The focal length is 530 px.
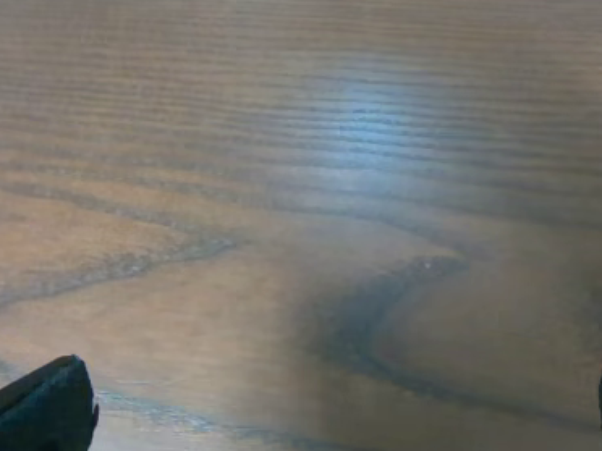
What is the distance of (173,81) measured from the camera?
0.228 metres

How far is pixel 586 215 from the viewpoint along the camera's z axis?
0.615 feet

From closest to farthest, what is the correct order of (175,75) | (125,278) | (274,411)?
(274,411), (125,278), (175,75)

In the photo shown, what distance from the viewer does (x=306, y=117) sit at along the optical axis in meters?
0.215

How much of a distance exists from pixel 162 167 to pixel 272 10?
0.298 ft

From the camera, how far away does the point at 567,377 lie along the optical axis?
16.7 centimetres

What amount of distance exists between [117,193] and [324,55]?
104 mm

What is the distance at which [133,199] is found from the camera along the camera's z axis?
0.207m

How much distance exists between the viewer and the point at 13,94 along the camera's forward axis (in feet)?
0.762

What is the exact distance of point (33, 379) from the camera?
0.090 metres

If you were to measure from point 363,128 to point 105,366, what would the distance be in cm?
12.8

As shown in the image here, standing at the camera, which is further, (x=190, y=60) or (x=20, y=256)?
(x=190, y=60)

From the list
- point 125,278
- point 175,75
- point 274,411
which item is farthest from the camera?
point 175,75

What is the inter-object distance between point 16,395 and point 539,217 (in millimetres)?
171

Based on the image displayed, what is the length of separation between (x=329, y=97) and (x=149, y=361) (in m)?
0.123

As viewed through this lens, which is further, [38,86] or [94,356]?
[38,86]

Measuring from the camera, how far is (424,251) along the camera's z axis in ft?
0.618

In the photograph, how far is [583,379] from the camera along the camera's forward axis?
166 mm

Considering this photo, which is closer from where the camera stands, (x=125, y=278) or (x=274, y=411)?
(x=274, y=411)

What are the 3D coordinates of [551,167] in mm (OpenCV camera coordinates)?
(97, -23, 197)

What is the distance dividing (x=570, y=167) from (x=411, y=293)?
81 mm

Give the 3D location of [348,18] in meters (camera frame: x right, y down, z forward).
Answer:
(0.022, -0.094, 0.234)

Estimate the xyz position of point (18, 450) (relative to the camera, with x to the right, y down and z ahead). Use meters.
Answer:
(-0.043, 0.034, 0.084)
